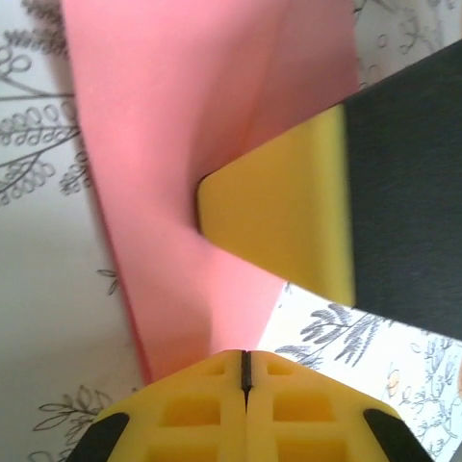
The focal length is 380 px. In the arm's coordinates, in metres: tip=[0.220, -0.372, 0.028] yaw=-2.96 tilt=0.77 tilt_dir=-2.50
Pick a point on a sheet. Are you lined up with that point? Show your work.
Sheet: pixel (169, 144)
Spot straight below the gripper: (217, 353)
Gap right in the picture: about -0.012 m
Gap up in the picture: about 0.055 m
Picture right, in the arm's axes = (cos(yaw), sin(yaw)) = (cos(-2.96), sin(-2.96)) = (-0.984, -0.181)
Picture up, in the arm's axes = (-sin(yaw), cos(yaw)) = (0.181, -0.984)
Move = gap right * picture right + gap up * picture up = -0.012 * (-0.984, -0.181) + 0.055 * (0.181, -0.984) = (0.022, -0.052) m
Goal = tip + move = (0.220, -0.372) + (0.022, -0.052) = (0.242, -0.424) m
Distance to move = sqrt(0.022^2 + (-0.052)^2) = 0.056 m
Lined up (within 0.02 m)? 0.056 >= 0.02, so no
